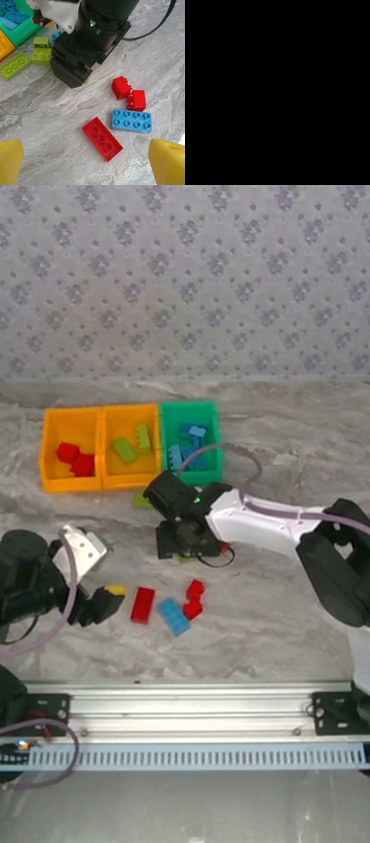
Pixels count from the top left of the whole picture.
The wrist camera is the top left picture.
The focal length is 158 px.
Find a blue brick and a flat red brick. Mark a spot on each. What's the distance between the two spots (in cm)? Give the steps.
Blue brick: pixel (131, 120), depth ≈ 25.8 cm
Flat red brick: pixel (102, 139), depth ≈ 24.8 cm
Gap across the image ≈ 5.6 cm
Depth gap = 25.8 − 24.8 = 1.0 cm
Total distance = √(gap across the image² + depth gap²) = √(5.6² + 1.0²) = 5.7 cm
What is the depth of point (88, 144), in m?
0.261
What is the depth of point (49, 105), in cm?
29.6
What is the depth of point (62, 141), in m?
0.264
